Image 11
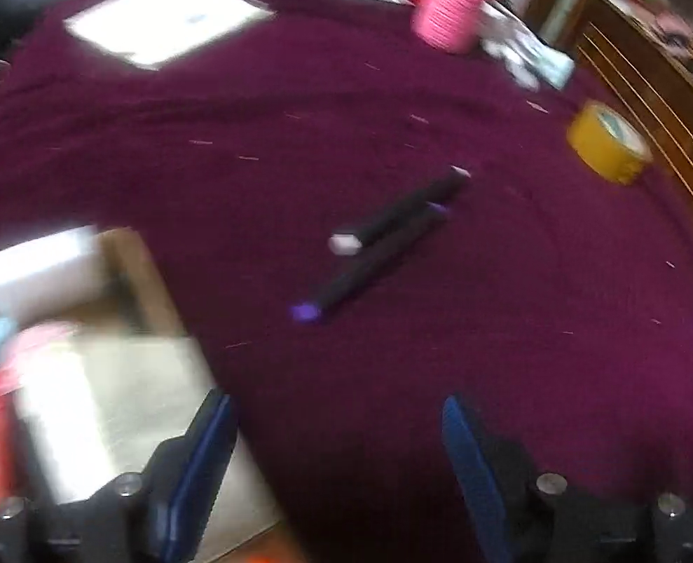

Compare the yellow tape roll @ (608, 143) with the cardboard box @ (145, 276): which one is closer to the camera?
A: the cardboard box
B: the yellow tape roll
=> A: the cardboard box
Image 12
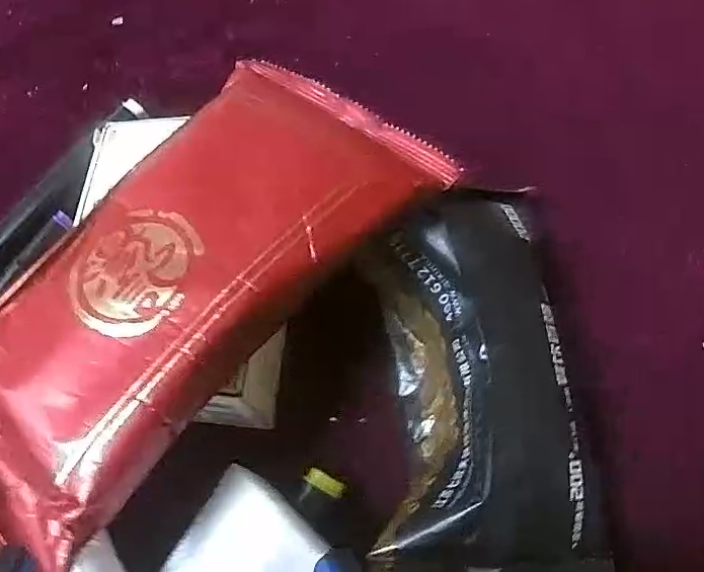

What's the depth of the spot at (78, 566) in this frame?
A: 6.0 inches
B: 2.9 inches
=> A: 6.0 inches
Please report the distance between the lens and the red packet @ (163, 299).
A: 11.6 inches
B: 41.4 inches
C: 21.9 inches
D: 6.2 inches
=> D: 6.2 inches
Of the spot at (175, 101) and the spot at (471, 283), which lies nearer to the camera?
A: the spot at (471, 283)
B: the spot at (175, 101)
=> A: the spot at (471, 283)
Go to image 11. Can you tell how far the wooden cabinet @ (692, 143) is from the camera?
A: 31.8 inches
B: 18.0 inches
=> A: 31.8 inches
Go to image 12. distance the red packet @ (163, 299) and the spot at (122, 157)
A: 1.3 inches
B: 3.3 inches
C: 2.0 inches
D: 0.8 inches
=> B: 3.3 inches
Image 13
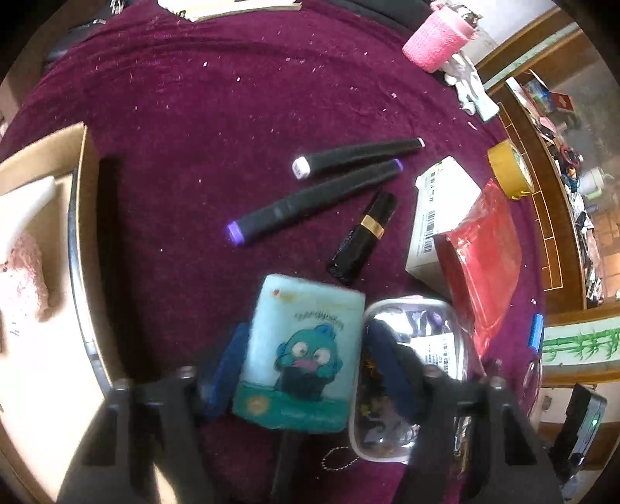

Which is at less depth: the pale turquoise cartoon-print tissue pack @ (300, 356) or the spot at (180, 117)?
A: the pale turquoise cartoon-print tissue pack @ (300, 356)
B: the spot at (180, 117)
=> A: the pale turquoise cartoon-print tissue pack @ (300, 356)
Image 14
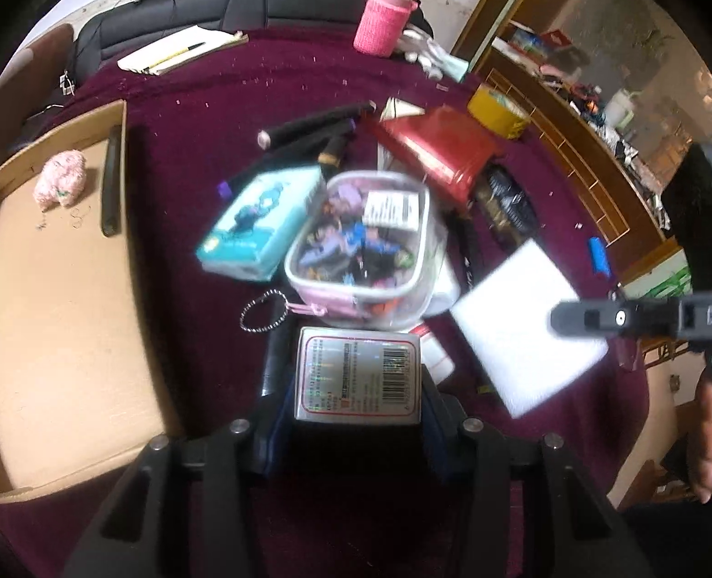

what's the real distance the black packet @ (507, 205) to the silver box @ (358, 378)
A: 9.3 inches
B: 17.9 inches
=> A: 9.3 inches
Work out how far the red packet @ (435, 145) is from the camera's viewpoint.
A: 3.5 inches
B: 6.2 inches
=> B: 6.2 inches
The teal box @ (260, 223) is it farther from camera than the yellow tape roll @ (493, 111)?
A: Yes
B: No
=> B: No
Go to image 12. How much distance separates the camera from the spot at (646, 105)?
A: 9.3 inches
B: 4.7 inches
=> A: 9.3 inches
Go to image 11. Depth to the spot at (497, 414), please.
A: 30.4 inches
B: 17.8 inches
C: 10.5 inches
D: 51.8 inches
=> C: 10.5 inches
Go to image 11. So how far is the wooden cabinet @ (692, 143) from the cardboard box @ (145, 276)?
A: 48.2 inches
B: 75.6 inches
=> A: 48.2 inches
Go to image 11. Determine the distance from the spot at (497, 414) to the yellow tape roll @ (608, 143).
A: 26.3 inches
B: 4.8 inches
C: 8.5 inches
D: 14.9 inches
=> D: 14.9 inches
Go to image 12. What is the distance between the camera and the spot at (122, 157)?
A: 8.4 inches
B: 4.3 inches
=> A: 8.4 inches
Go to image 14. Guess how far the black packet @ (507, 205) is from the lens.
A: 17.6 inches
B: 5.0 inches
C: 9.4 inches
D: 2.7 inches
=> C: 9.4 inches
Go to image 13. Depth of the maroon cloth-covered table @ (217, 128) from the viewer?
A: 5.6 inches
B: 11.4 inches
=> A: 5.6 inches
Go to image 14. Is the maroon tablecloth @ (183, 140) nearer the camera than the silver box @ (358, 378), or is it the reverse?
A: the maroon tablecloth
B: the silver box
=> B: the silver box
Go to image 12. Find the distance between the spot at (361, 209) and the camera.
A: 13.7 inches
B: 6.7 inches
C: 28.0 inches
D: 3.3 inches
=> B: 6.7 inches
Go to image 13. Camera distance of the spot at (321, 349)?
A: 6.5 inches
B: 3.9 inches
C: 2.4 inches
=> B: 3.9 inches
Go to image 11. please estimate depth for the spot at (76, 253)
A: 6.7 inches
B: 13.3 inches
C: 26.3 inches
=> A: 6.7 inches
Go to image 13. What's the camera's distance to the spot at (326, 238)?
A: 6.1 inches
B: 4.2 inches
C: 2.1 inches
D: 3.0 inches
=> A: 6.1 inches
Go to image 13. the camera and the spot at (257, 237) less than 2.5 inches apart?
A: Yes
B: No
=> B: No
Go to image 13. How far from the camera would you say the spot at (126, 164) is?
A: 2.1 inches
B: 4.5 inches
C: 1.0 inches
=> B: 4.5 inches
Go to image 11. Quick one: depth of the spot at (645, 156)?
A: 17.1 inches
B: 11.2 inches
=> A: 17.1 inches
